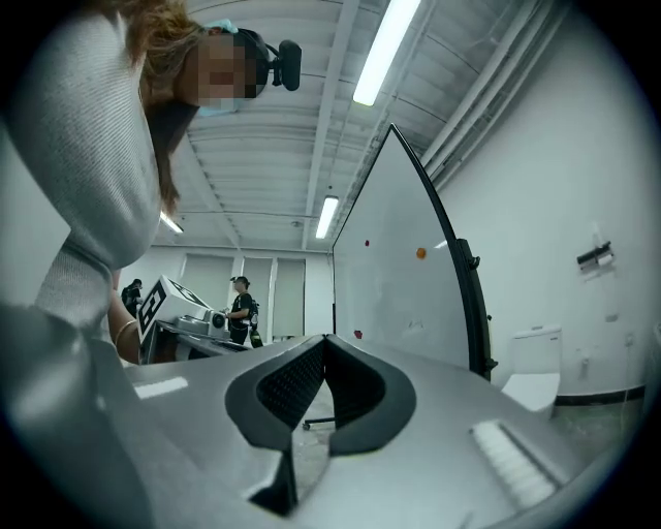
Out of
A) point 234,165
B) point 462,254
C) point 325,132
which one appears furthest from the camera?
point 234,165

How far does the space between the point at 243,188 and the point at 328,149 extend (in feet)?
4.497

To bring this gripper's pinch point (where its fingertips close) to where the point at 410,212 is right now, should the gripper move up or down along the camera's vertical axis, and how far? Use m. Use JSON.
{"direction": "up", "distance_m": 0.200}

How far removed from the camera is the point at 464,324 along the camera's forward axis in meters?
0.239

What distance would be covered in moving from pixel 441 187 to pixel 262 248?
3.667 metres

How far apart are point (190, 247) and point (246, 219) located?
2.220 metres

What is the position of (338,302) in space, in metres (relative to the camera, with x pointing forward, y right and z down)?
(1.240, 0.067, 0.339)

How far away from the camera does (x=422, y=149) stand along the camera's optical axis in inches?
56.61

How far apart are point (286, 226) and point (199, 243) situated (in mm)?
2404

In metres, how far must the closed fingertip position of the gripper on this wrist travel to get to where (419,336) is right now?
0.385

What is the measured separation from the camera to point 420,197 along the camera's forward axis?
38.2cm

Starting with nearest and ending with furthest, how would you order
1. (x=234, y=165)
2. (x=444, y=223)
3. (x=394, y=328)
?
(x=444, y=223) < (x=394, y=328) < (x=234, y=165)

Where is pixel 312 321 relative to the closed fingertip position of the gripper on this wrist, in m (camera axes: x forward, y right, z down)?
(3.314, -0.397, 1.355)

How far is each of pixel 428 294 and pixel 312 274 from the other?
3.554 m

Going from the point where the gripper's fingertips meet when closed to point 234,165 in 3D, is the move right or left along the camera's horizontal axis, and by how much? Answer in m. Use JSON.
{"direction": "left", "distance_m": 1.210}

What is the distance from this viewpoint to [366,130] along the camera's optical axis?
53.15 inches

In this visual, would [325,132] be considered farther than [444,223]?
Yes

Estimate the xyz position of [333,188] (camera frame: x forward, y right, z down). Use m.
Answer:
(2.166, 0.046, -1.066)

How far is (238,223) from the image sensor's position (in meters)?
2.845

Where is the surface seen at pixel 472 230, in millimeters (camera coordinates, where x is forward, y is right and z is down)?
(1252, 1469, -308)

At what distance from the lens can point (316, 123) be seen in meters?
1.268

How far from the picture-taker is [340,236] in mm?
1282

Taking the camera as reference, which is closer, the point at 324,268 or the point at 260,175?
the point at 260,175

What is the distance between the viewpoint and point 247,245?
3.482 metres

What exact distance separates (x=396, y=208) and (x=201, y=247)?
4.607 meters

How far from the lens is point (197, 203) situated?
2107 mm

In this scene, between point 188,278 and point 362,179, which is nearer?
point 362,179
